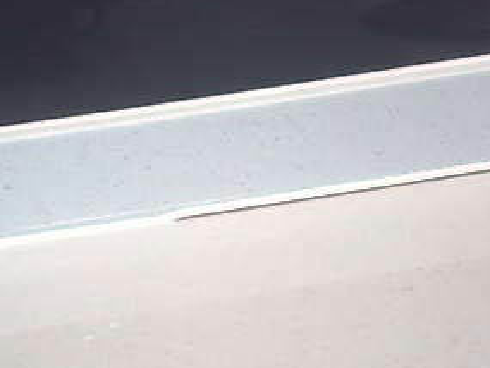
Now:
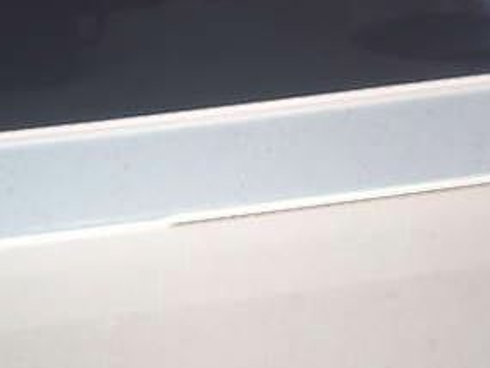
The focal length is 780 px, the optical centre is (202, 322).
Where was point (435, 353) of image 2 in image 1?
[457, 349]
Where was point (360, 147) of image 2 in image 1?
[371, 133]
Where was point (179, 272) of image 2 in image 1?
[185, 269]
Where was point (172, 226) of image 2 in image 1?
[177, 220]
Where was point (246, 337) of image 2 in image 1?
[256, 337]
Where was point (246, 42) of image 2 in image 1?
[250, 26]
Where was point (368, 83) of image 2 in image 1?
[378, 66]
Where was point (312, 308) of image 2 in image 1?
[324, 304]
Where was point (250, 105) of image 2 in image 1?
[255, 92]
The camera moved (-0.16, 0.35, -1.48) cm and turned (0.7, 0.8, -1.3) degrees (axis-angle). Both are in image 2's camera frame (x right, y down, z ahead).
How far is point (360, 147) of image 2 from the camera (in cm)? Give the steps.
Match in image 1: (371, 133)
Lens distortion: small
Corrected for the turn = (371, 133) rotated by (-0.7, -0.8, 1.3) degrees = (363, 147)
Disparity in x = 363 - 360 = 3 px, too small to triangulate
Estimated depth ≈ 41.1 cm
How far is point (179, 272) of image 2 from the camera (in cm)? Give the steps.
Match in image 1: (185, 269)
Lens distortion: small
Corrected for the turn = (185, 269) rotated by (-0.7, -0.8, 1.3) degrees = (175, 278)
Disparity in y = 278 - 272 = 6 px, too small to triangulate
Estimated depth ≈ 37.0 cm
